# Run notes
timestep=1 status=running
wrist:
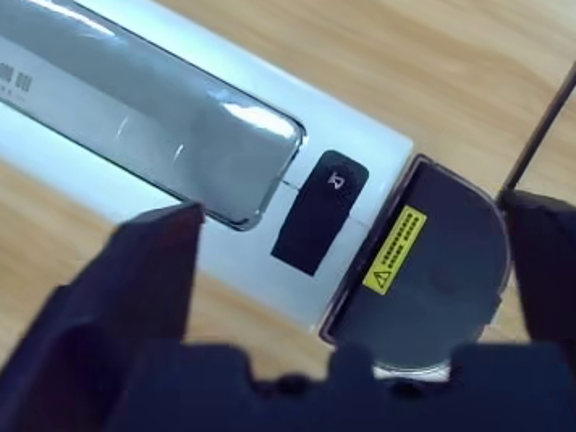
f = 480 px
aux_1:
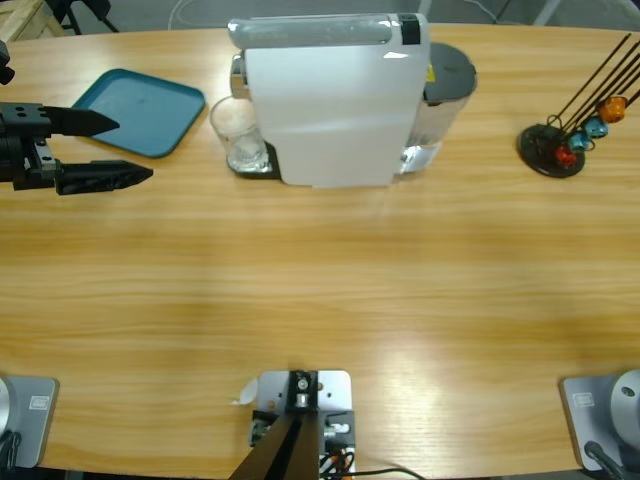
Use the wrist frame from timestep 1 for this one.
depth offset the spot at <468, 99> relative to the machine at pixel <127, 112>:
204 mm
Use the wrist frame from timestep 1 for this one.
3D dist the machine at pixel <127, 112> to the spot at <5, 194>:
300 mm
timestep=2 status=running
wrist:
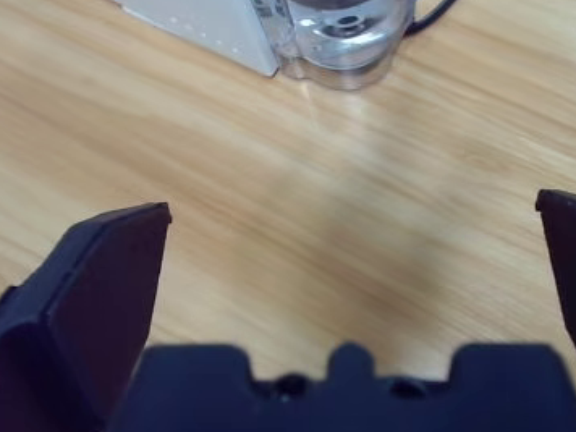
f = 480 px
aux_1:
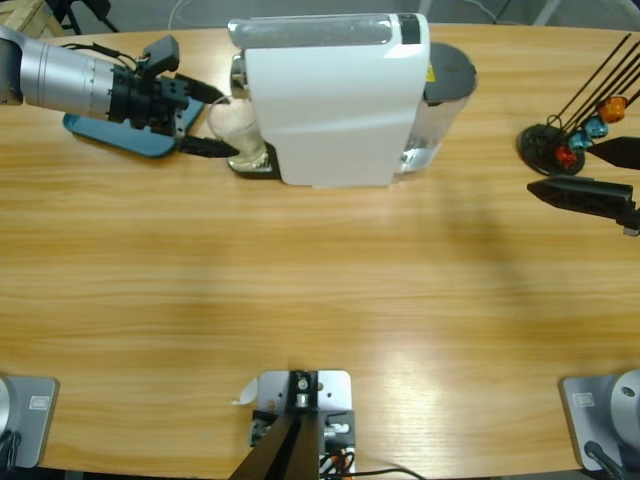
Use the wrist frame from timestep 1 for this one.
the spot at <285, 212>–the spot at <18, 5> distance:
137 mm
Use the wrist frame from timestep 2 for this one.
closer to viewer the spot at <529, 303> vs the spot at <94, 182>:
the spot at <529, 303>
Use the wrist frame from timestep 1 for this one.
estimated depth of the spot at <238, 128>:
193 mm
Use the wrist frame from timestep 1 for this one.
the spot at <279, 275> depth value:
192 mm
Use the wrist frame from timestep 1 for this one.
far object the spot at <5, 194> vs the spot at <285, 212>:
the spot at <5, 194>
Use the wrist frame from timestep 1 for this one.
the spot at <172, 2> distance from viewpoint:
447 mm
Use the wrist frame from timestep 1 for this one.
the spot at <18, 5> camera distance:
209 mm
